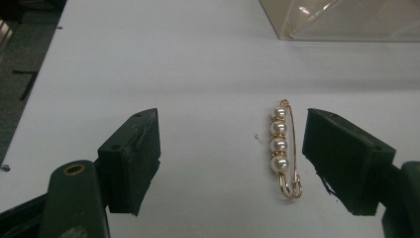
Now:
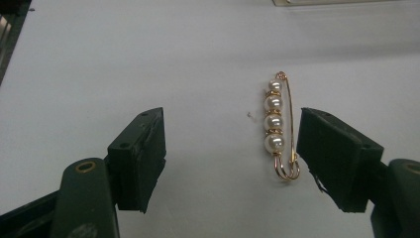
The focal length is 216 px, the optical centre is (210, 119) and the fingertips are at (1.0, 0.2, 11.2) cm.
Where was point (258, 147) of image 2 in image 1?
[264, 166]
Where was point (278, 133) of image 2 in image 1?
[283, 155]
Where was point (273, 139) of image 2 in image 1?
[279, 160]
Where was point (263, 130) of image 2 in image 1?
[270, 151]
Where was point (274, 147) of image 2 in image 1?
[280, 167]
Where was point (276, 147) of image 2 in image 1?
[281, 167]
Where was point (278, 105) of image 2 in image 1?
[283, 130]
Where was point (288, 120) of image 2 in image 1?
[292, 144]
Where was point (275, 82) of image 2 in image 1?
[280, 109]
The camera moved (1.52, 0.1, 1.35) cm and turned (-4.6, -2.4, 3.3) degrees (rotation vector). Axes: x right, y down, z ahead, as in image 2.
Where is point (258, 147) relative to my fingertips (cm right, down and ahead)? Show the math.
In image 1: (264, 166)
Lens distortion: small
With the camera's turn undone = (264, 166) rotated by (4.6, 2.4, -3.3) degrees = (275, 145)
Disparity in x = 275 − 258 = 17 px
Pixels from centre = 275 − 210 = 65 px
Depth = (focal length × move right − pixels from centre × move ahead) / disparity = (216 × 1.52 − 65 × 1.35) / 17 = (328.32 − 87.75) / 17 = 240.57 / 17 = 14.2 cm
Right of the camera = (x − centre x) × depth / focal length = (258 − 210) × 14.2 / 216 = 3.2 cm
Down from the camera = (y − centre y) × depth / focal length = (147 − 119) × 14.2 / 216 = 1.8 cm
Offset = (right, down, depth) − fingertips = (3.2, 1.8, 14.2) − (1.0, 0.2, 11.2) = (2.2, 1.6, 3.0) cm
Between the fingers? no
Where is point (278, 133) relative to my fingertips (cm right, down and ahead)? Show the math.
In image 1: (283, 155)
Lens distortion: small
With the camera's turn undone = (283, 155) rotated by (4.6, 2.4, -3.3) degrees = (294, 133)
Disparity in x = 294 − 278 = 16 px
Pixels from centre = 294 − 210 = 84 px
Depth = (focal length × move right − pixels from centre × move ahead) / disparity = (216 × 1.52 − 84 × 1.35) / 16 = (328.32 − 113.4) / 16 = 214.92 / 16 = 13.4 cm
Right of the camera = (x − centre x) × depth / focal length = (278 − 210) × 13.4 / 216 = 4.2 cm
Down from the camera = (y − centre y) × depth / focal length = (133 − 119) × 13.4 / 216 = 0.9 cm
Offset = (right, down, depth) − fingertips = (4.2, 0.9, 13.4) − (1.0, 0.2, 11.2) = (3.2, 0.7, 2.2) cm
Between the fingers? no
